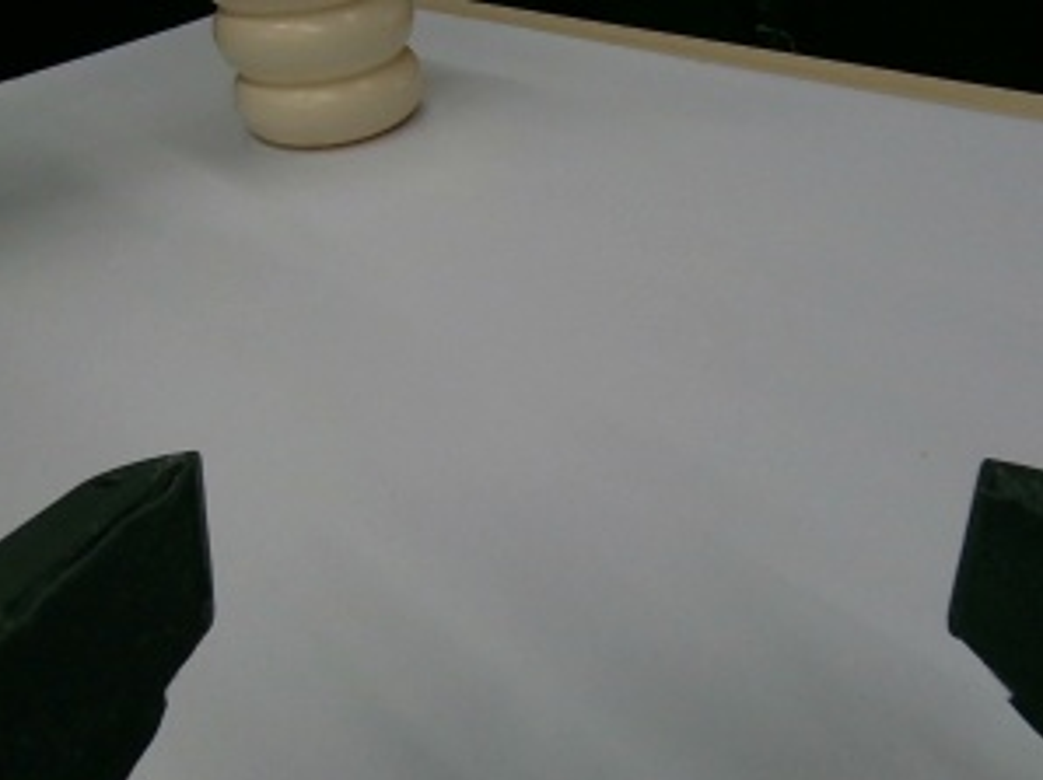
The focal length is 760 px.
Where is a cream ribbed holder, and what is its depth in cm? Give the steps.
Location: (320, 57)
Opposite edges: (239, 73), (418, 73)
Apparent span = 418 − 239 = 179 px
Physical span ≈ 9.1 cm
Depth = focal length × physical span ÷ apparent span = 760 × 9.1 ÷ 179 = 38.6 cm
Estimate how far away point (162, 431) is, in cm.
24.5
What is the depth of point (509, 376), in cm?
25.0
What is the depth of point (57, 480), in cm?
23.2
